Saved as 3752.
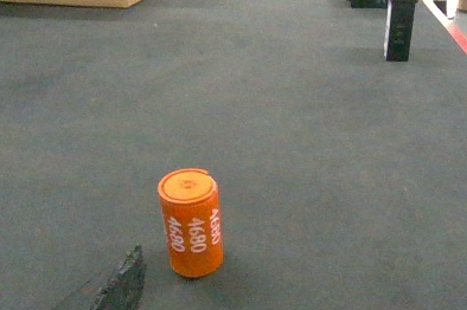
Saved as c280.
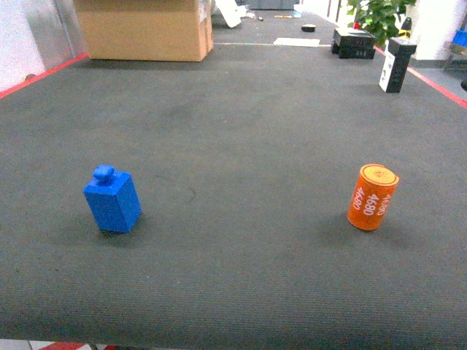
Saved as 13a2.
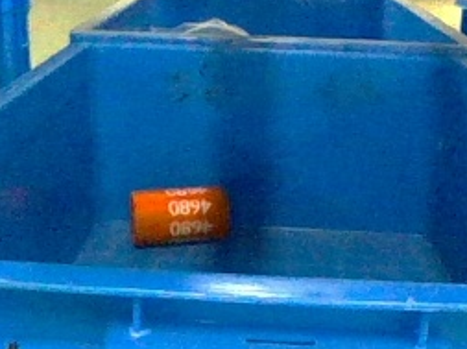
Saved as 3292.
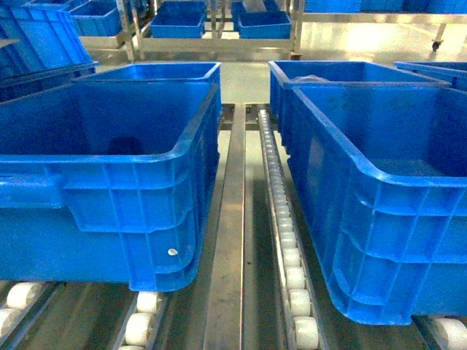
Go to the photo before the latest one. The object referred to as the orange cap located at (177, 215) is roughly eight centimetres long.
